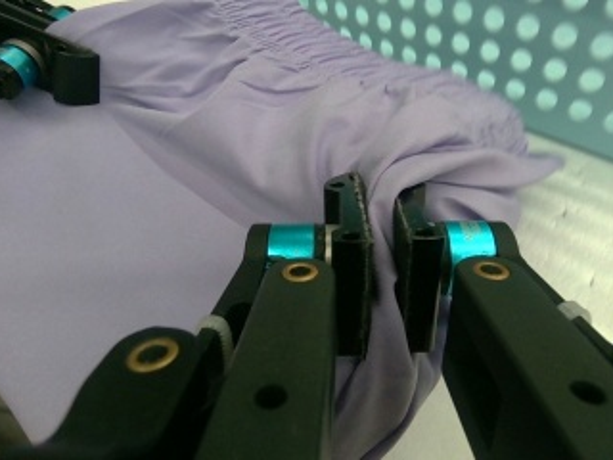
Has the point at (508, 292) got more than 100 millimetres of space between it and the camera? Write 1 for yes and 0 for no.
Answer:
0
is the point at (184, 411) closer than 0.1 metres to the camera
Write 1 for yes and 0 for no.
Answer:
1
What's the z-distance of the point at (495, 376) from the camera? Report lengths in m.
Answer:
0.059
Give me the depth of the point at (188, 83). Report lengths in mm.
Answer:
165
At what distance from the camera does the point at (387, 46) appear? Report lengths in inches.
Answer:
8.8
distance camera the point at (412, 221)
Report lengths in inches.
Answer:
3.5
